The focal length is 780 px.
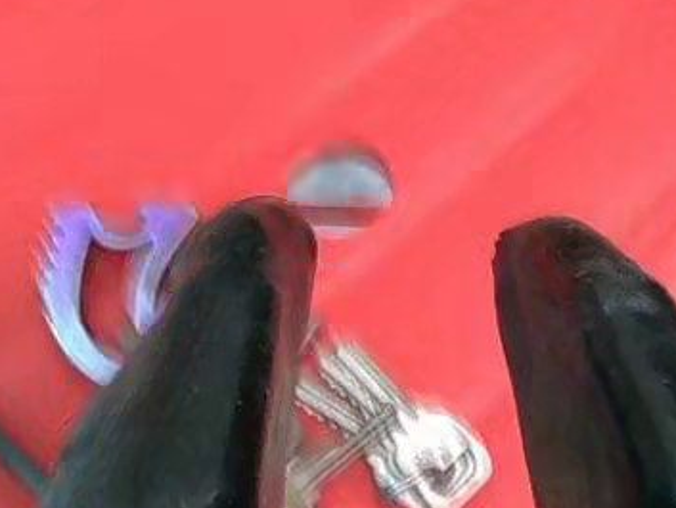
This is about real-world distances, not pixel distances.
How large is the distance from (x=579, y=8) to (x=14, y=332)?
18.8 centimetres

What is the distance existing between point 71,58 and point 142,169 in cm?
4.5

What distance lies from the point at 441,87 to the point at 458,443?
0.336 feet

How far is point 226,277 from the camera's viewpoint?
0.073m

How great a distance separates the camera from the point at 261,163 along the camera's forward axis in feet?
0.682

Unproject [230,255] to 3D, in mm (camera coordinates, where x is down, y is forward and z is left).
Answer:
(0, 76, 11)

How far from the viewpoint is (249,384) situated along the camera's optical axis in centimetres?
6.4

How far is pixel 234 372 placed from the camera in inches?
2.49

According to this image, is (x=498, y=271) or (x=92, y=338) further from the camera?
(x=92, y=338)

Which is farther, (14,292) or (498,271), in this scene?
(14,292)

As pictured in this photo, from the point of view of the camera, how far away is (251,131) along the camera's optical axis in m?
0.212

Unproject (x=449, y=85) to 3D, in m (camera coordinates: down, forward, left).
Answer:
(-0.050, 0.222, -0.032)

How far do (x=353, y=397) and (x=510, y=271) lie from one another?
95 mm

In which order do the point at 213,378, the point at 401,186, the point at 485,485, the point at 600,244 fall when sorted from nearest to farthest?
1. the point at 213,378
2. the point at 600,244
3. the point at 485,485
4. the point at 401,186

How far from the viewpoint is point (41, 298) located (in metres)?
0.186

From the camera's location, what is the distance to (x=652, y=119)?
22.1 cm

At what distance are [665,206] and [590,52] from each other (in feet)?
0.177

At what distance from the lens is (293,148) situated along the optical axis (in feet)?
0.690

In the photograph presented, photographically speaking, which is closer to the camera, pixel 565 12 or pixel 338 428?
pixel 338 428

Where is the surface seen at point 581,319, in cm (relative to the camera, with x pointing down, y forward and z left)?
(0.6, 7.0, -2.2)

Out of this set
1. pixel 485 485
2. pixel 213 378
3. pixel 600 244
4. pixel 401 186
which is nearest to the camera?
pixel 213 378

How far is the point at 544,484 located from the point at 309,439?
10.2 cm

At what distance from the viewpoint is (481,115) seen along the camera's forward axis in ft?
0.717
